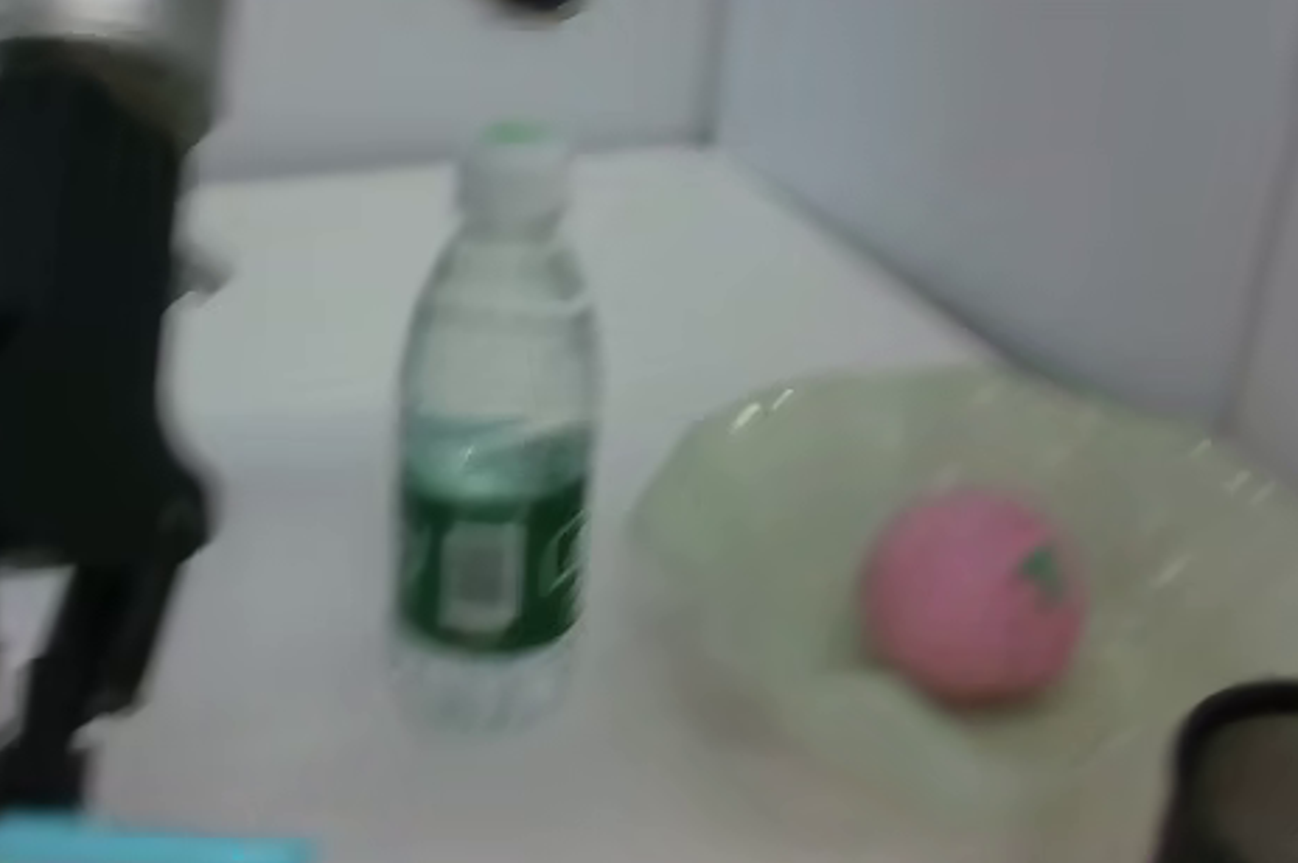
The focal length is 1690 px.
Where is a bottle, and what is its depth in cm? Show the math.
Position in the image: (503, 346)
Edge pixels: (402, 423), (592, 433)
Apparent span = √((592 - 402)² + (433 - 423)²) = 190 px
Physical span ≈ 5.5 cm
Depth = focal length · physical span / apparent span = 1690 · 5.5 / 190 = 48.9 cm
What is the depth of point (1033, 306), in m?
0.751
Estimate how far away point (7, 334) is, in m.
0.365
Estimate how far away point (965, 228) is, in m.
0.791
